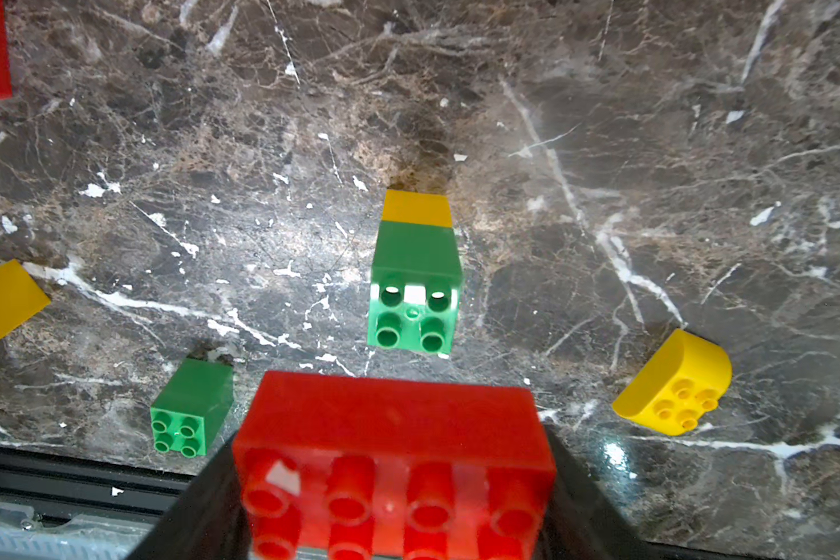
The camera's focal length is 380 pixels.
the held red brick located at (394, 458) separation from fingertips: 0.9 inches
